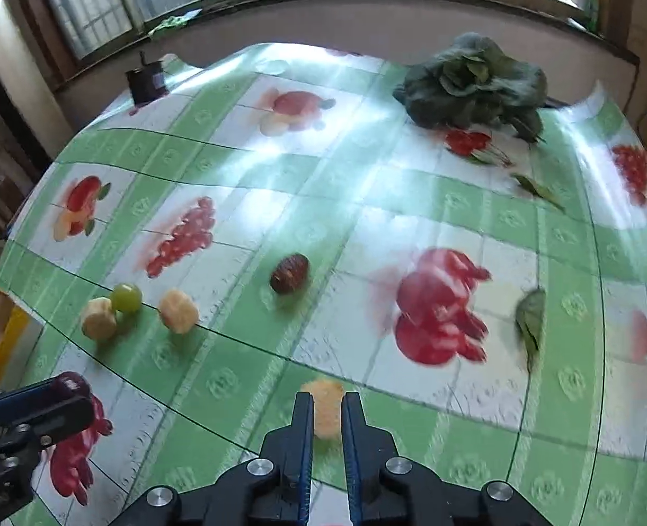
### Depth check: which is nearer the camera, point (370, 147) or point (553, 211)?
point (553, 211)

### How far is point (477, 426) to point (368, 308), in cm? Digits only.
9.7

### Tell me the distance from the camera to point (75, 186). Answer in cm. Digits only.
32.8

### Looking at this photo, what's the depth of point (368, 308), in cm? Digits only.
20.2

### Roughly how far is point (583, 207) from point (75, 186) in the actual scene, in cm? Digits only.
57.2

### Is point (91, 275) nearer to the point the photo was taken from than point (477, 426)?
nope

### depth of point (583, 207)
Answer in cm. Digits only.
23.6

### Point (91, 275) is how far from point (370, 147), in cm? Digits only.
30.4

